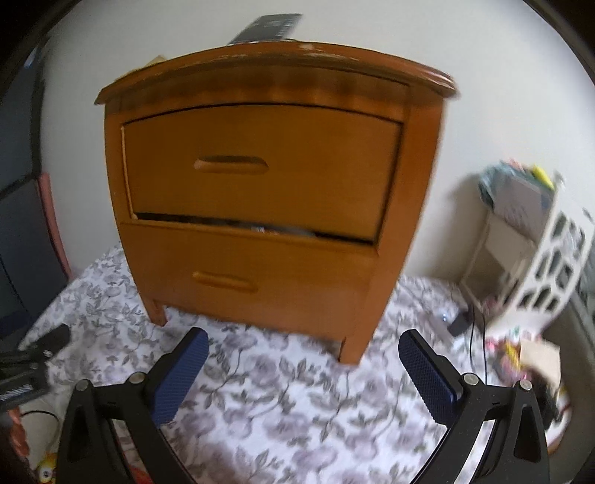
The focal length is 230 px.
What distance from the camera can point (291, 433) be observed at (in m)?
0.293

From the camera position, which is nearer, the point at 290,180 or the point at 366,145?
the point at 366,145

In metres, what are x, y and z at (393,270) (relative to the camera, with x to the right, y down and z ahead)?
(0.121, 0.014, 0.286)

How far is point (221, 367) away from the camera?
384 mm

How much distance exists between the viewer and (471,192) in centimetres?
55.2

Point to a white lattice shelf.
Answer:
(546, 267)

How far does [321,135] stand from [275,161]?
0.190 ft

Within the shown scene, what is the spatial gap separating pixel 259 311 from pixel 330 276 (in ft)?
0.436

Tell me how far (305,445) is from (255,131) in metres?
0.441

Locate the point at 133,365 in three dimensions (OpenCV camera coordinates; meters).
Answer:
(-0.345, 0.216, 0.337)

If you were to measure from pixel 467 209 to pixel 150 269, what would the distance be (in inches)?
33.80

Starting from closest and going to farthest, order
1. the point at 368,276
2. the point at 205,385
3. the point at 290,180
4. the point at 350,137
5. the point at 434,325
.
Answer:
the point at 350,137, the point at 290,180, the point at 368,276, the point at 205,385, the point at 434,325

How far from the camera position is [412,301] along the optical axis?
1.959 ft

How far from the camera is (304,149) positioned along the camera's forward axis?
0.221m

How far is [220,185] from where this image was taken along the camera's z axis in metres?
0.255

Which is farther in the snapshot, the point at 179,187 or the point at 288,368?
the point at 288,368

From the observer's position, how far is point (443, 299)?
24.07 inches

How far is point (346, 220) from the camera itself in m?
0.262
